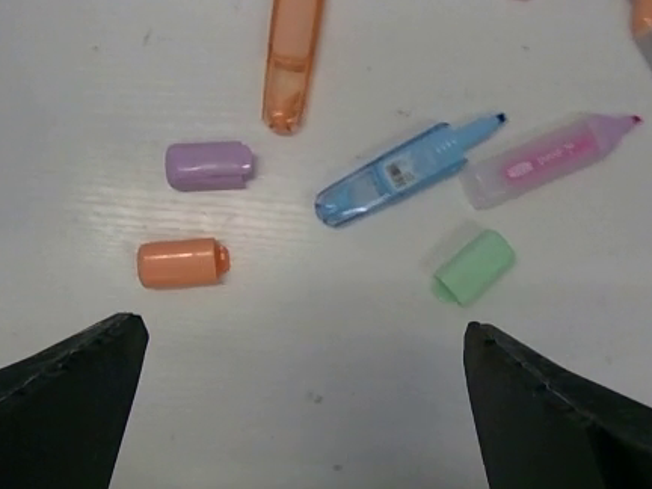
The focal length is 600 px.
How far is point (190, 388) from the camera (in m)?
0.315
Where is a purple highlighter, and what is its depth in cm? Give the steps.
Location: (209, 165)
Edge pixels: (166, 168), (254, 163)
Apparent size = √((254 - 166)² + (168 - 163)²) = 88 px
Real size ≈ 4.5 cm
Depth = focal length · real size / apparent size = 600 · 4.5 / 88 = 30.7 cm
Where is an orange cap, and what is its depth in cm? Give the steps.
Location: (184, 263)
Edge pixels: (137, 266), (230, 259)
Apparent size = √((230 - 137)² + (266 - 259)²) = 93 px
Real size ≈ 4.7 cm
Depth = focal length · real size / apparent size = 600 · 4.7 / 93 = 30.3 cm
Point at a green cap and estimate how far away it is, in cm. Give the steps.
Location: (486, 258)
Edge pixels: (442, 300), (504, 240)
Apparent size = √((504 - 442)² + (300 - 240)²) = 86 px
Real size ≈ 4.6 cm
Depth = focal length · real size / apparent size = 600 · 4.6 / 86 = 32.1 cm
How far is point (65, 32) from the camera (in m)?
0.311
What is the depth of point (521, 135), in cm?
32.4
